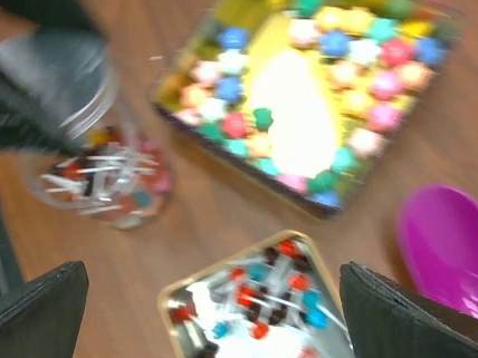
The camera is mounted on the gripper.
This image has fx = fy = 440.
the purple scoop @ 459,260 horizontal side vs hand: Right
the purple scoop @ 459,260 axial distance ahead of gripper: 0.089 m
